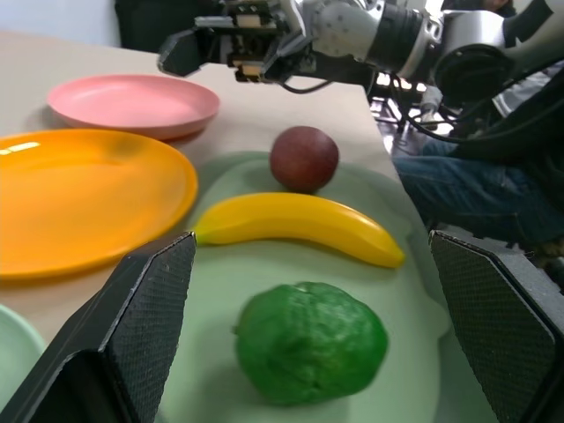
**need distance the point at <129, 315> to the point at <39, 129>
Measure in inches. Say it as you would aloud.**
sixteen inches

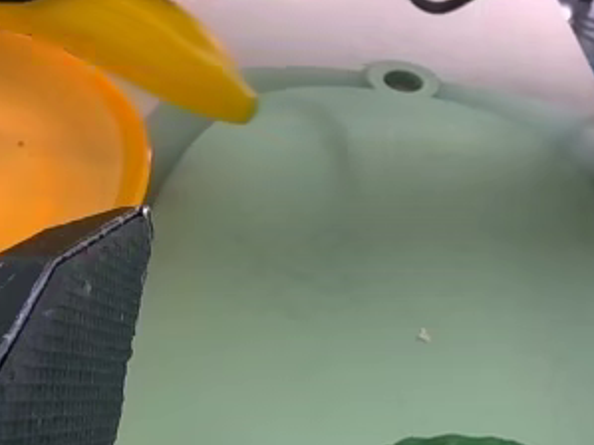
**need distance the point at <28, 265> to the point at <332, 426>
Measure in inches. Say it as you would aloud.**
six inches

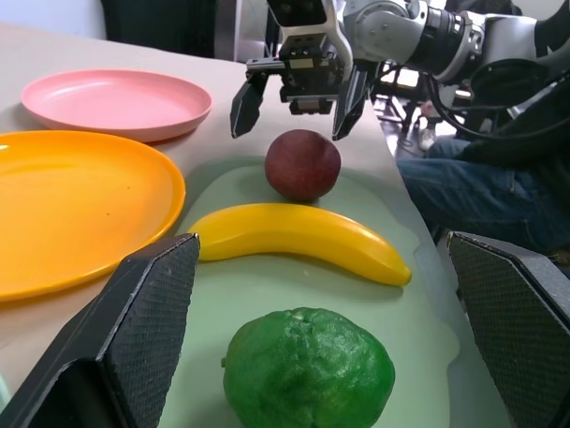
**need distance the point at <336, 283> to the point at <343, 125>
Measure in inches. Say it as you would aloud.**
five inches

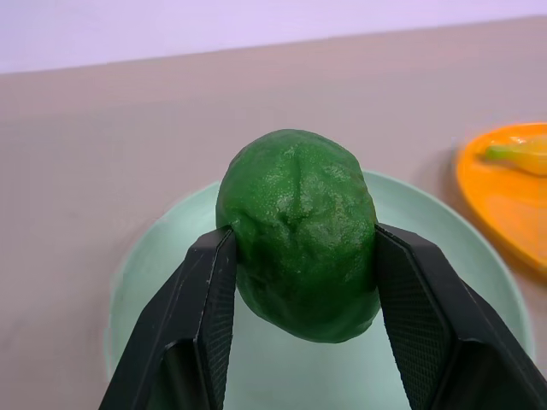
**need distance the point at <296, 224> to the point at <455, 148>
Measure in inches. Say it as you would aloud.**
eleven inches

